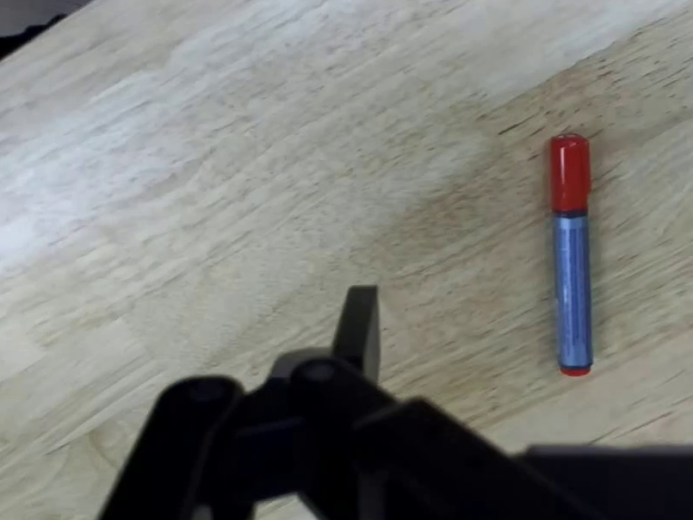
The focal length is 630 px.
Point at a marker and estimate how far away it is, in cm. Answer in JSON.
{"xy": [570, 151], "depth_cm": 30.4}
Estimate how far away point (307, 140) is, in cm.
31.9
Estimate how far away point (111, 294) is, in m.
0.35
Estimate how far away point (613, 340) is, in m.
0.35
